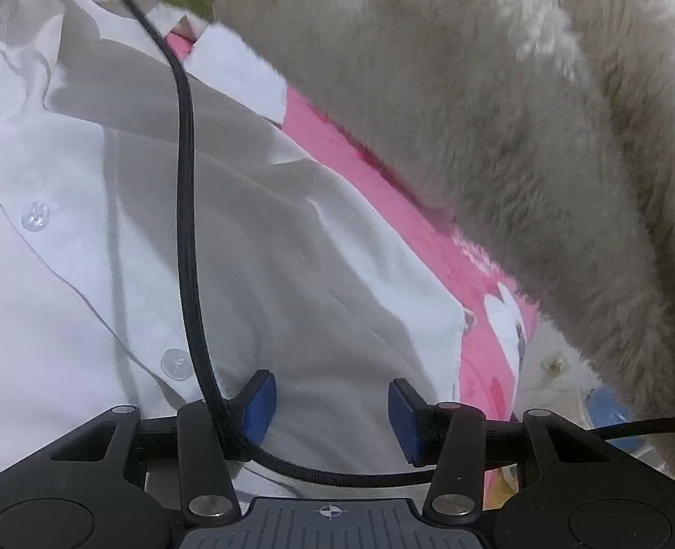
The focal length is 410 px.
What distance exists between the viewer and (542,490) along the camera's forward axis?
0.062 meters

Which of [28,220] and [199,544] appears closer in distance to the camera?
[199,544]

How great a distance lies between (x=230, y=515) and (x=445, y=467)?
43 mm

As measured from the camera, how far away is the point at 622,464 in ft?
0.209

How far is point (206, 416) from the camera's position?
90 mm

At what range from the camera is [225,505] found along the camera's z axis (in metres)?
0.062

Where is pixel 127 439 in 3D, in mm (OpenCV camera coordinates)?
(-47, 36, 77)

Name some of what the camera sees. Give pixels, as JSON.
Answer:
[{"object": "black cable", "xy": [184, 193]}, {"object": "fleece sleeve", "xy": [521, 111]}, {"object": "white shirt", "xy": [232, 236]}, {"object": "pink bedsheet", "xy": [446, 270]}]

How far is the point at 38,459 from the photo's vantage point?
0.062 m

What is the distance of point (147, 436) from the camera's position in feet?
0.271

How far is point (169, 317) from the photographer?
0.445ft

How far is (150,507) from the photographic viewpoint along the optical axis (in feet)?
0.191

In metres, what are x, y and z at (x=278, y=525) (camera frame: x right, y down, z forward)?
(-0.010, 0.041, 0.058)

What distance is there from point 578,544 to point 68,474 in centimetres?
9.4

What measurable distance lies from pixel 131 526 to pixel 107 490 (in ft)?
0.038

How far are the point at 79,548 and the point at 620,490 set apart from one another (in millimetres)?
96

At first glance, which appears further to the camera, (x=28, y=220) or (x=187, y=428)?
(x=28, y=220)
